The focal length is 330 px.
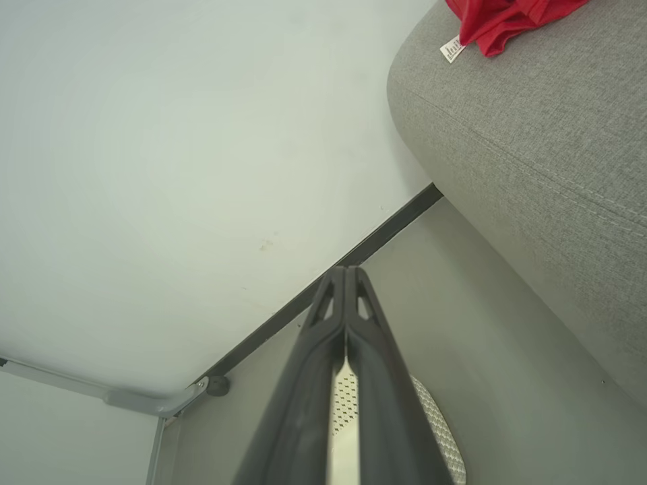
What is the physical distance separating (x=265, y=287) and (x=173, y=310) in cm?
21.9

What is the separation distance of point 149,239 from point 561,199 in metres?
0.696

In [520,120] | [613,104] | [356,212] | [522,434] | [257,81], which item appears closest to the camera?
[613,104]

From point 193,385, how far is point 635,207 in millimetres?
1015

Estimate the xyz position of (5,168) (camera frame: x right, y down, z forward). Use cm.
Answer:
(-50.9, -11.9, 56.2)

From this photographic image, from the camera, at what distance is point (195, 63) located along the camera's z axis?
1.708 feet

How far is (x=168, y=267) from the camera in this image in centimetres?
72.9

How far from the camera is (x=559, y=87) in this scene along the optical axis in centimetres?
19.8

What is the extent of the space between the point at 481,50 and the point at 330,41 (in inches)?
12.53

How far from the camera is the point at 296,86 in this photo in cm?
55.6

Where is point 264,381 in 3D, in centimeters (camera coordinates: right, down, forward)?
(-15.0, 35.0, 81.7)

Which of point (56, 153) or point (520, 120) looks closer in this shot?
point (520, 120)

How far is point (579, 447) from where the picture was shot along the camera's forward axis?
334 millimetres

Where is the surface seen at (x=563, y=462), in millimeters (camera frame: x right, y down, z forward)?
(287, 264, 338)

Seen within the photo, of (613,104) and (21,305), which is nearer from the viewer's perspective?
(613,104)

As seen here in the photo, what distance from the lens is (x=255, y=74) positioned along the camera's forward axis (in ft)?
1.769

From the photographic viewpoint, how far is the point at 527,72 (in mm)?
226

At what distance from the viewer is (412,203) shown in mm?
713

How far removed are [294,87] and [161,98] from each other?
0.672 feet

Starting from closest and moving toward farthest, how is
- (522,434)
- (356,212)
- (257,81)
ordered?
(522,434), (257,81), (356,212)

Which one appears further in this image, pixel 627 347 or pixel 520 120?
pixel 520 120

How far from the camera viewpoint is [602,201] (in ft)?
0.524
